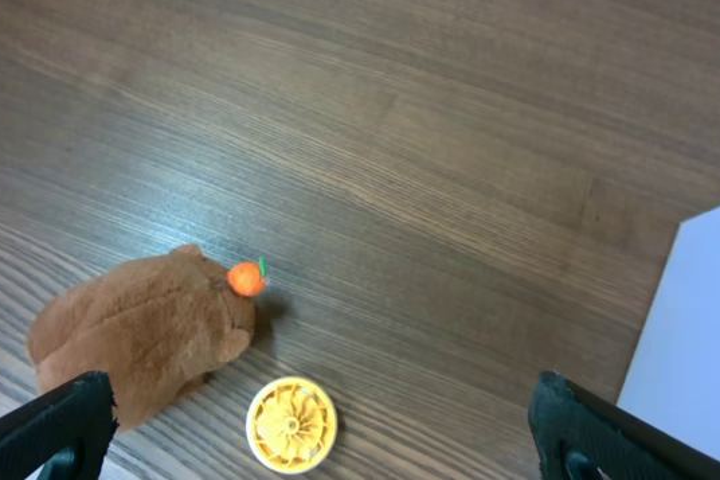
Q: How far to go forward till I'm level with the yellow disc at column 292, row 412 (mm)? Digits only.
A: 107
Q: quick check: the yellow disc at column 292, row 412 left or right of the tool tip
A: left
